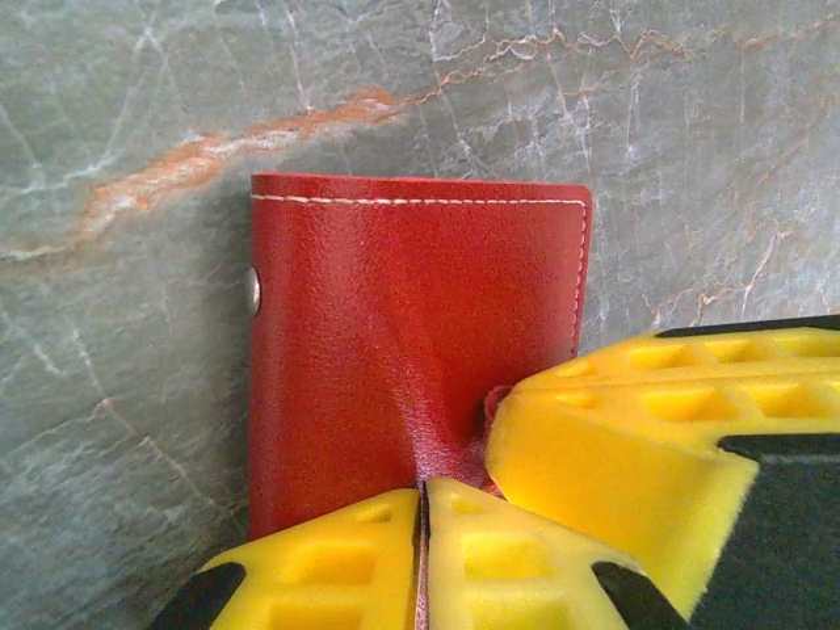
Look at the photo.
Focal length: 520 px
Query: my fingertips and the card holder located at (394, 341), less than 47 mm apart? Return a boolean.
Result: True
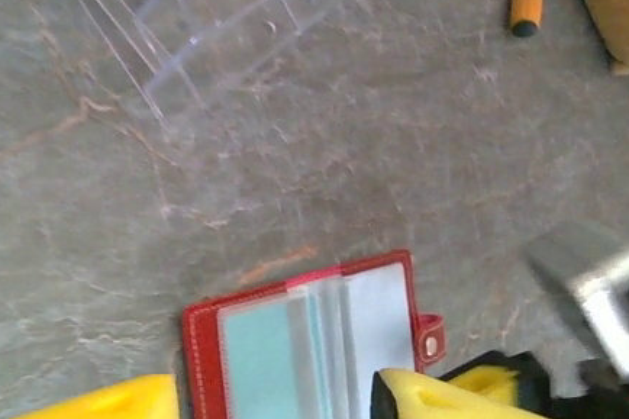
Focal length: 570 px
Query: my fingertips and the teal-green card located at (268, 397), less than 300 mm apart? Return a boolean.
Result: True
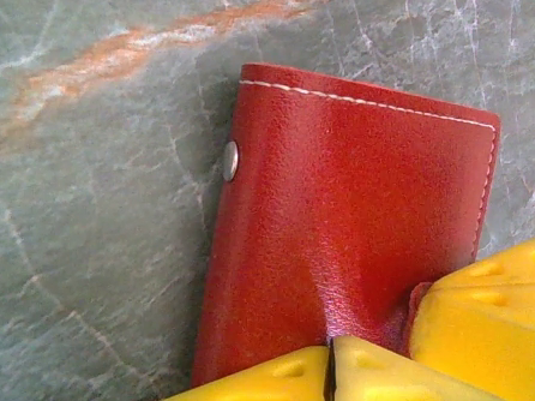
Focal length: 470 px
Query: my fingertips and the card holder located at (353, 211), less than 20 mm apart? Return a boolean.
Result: False
